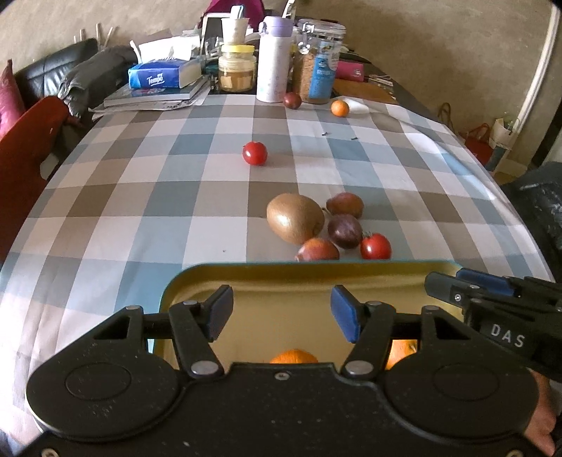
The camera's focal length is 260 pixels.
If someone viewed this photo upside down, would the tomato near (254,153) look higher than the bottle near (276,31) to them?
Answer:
yes
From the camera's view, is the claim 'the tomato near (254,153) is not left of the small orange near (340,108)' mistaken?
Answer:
yes
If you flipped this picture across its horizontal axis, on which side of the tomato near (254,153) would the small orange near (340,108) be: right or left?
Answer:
right
